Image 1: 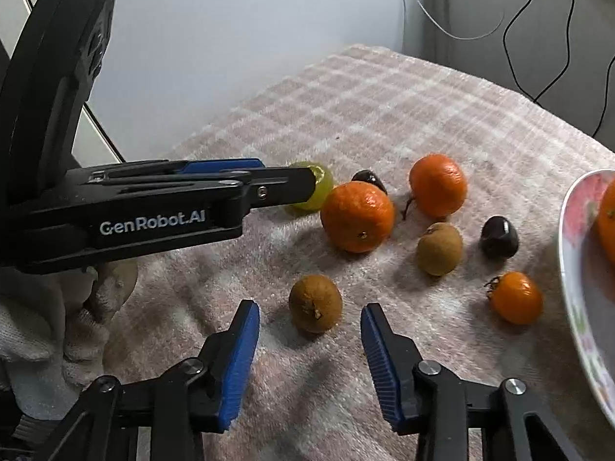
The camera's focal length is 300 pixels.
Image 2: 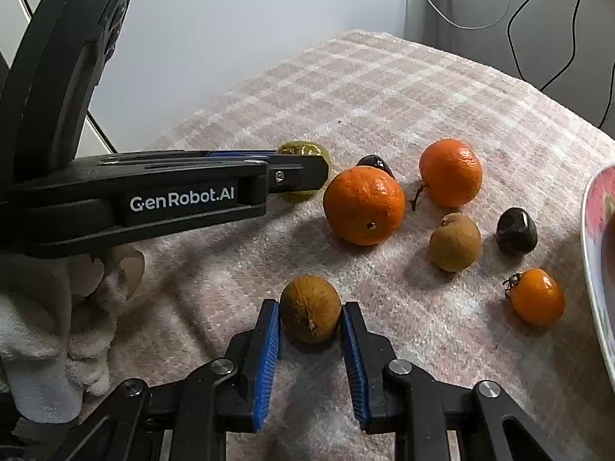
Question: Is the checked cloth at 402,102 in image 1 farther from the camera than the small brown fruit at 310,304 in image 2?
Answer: Yes

